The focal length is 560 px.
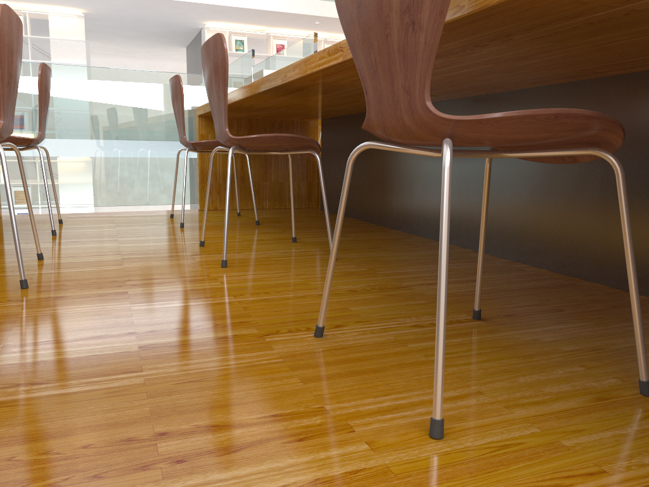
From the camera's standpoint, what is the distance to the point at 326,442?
68cm

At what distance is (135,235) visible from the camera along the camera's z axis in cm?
234

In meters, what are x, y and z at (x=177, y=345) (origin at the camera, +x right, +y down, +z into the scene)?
(-0.26, 0.18, 1.01)

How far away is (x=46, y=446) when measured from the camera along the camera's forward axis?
2.16 feet

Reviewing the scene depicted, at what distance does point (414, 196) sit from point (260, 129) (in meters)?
1.37

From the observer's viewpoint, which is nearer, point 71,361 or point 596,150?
point 596,150

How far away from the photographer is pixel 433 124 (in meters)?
0.76

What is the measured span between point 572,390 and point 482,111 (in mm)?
1349

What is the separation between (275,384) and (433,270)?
0.96 meters

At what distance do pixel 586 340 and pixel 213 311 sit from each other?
2.50ft

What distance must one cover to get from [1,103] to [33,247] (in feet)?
2.40

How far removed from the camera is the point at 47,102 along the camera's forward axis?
2374 mm

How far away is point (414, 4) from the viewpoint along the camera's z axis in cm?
72

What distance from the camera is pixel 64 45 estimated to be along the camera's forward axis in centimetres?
812

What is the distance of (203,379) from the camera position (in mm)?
861

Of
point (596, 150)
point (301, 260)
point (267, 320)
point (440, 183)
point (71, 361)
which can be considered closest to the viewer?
point (596, 150)

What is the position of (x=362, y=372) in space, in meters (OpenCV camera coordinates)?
(0.06, 0.21, 0.90)

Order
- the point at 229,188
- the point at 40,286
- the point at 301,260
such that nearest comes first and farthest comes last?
the point at 40,286 < the point at 229,188 < the point at 301,260

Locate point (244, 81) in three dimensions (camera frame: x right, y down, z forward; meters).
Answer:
(-0.49, -0.99, 3.45)

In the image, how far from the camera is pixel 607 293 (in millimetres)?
1444

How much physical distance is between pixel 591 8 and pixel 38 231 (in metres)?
2.31

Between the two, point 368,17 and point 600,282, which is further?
point 600,282

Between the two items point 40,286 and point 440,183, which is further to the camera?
point 440,183
